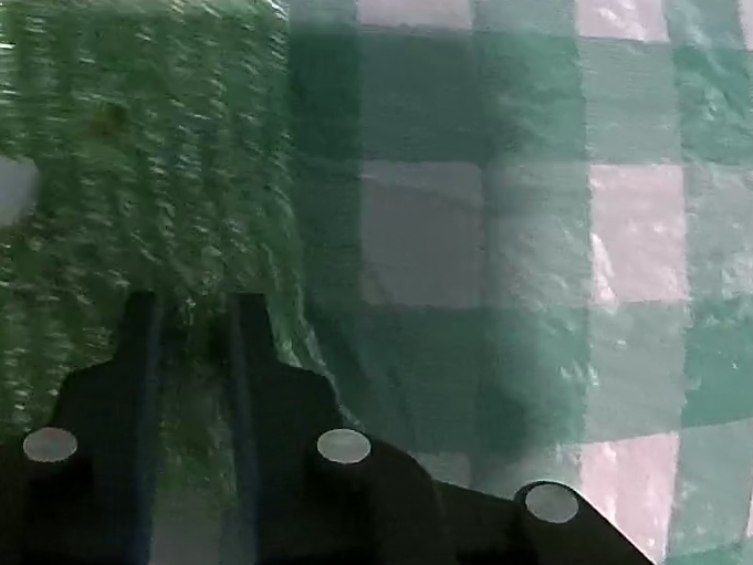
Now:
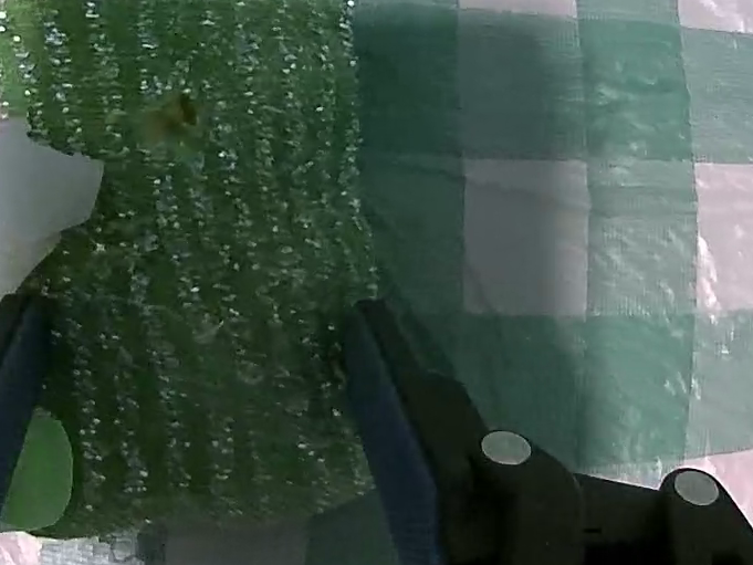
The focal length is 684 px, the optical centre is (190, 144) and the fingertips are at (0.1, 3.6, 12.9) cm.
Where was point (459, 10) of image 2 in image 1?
[357, 24]
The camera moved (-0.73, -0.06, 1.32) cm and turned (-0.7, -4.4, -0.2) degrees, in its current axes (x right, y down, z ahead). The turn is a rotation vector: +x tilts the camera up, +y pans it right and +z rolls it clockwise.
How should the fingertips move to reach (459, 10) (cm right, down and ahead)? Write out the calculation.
In image 1: (357, 24)
Lens distortion: too large to triangulate
Depth ≈ 14.5 cm
Right of the camera ≈ 6.1 cm
Down from the camera ≈ -3.0 cm
Offset = (right, down, depth) - fingertips = (6.1, -3.0, 14.5) - (0.1, 3.6, 12.9) = (6.0, -6.6, 1.6) cm
Between the fingers? no
